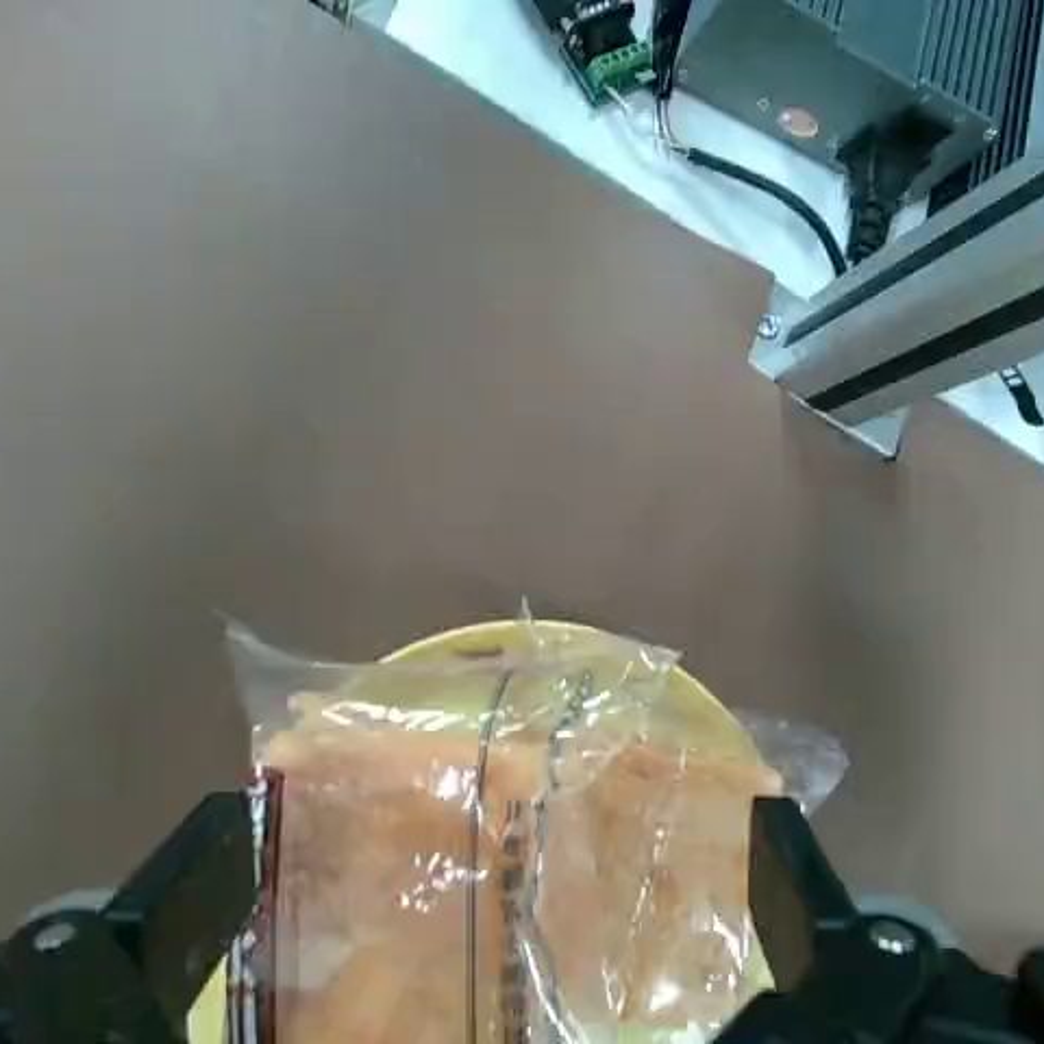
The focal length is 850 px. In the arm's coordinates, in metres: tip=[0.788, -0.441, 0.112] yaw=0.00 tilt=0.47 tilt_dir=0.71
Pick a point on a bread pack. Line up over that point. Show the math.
Bread pack: at (503, 816)
Where the gripper would land: (473, 791)
Offset right in the picture ≈ 0.007 m
Offset up in the picture ≈ -0.006 m
Picture right, in the arm's axes = (cos(yaw), sin(yaw)) = (cos(0.00), sin(0.00)) = (1.000, 0.000)
Picture up, in the arm's axes = (-sin(yaw), cos(yaw)) = (0.000, 1.000)
Move = offset right × picture right + offset up × picture up = 0.007 × (1.000, 0.000) + (-0.006) × (0.000, 1.000) = (0.007, -0.006) m
New position = tip + move = (0.788, -0.441) + (0.007, -0.006) = (0.795, -0.447) m
Distance to move = √(0.007² + (-0.006)²) = 0.009 m
Lined up to begin with (within 0.02 m)? 0.009 < 0.02, so yes
